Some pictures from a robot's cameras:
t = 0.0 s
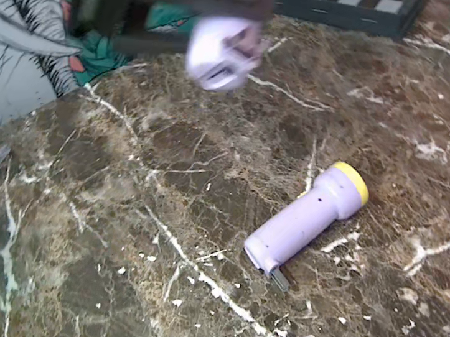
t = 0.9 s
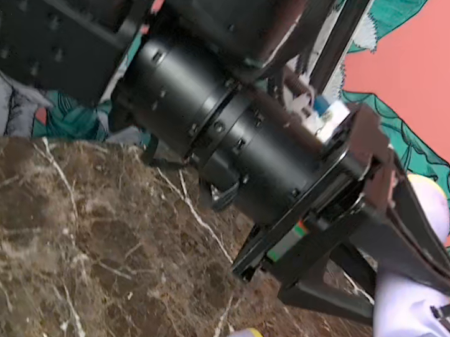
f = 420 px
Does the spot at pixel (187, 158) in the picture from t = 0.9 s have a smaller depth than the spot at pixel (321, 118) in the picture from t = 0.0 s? yes
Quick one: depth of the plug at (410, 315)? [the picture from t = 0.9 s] 7.9in
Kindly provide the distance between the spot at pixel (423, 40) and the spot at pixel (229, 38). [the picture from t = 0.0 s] 17.2in
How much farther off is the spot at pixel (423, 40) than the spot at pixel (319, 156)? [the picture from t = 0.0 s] 3.6in
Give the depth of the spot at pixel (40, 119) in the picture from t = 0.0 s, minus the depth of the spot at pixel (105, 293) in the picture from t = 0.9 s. 4.7in
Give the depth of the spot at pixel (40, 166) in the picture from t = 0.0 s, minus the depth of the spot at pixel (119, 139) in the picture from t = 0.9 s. -7.9in
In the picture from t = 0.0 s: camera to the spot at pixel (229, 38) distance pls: 8.7in
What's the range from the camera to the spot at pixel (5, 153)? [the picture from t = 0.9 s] 22.9in
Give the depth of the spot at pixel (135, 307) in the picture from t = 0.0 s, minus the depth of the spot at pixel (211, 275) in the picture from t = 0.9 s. -6.5in
